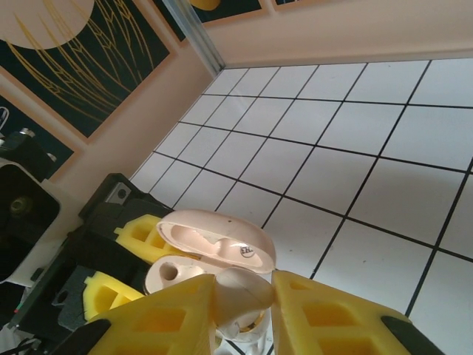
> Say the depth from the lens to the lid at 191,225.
11.8 cm.
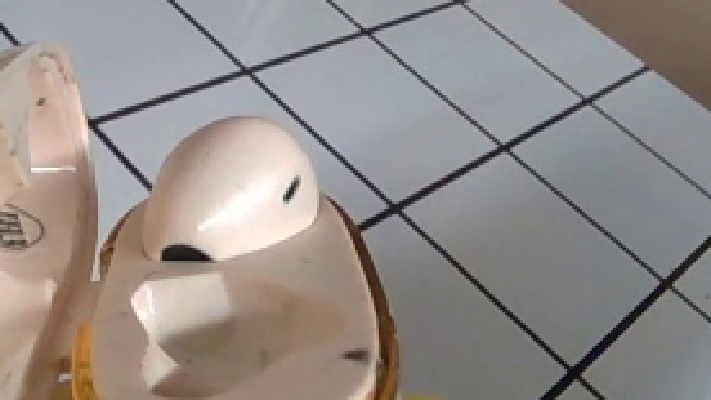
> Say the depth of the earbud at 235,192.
8.5 cm.
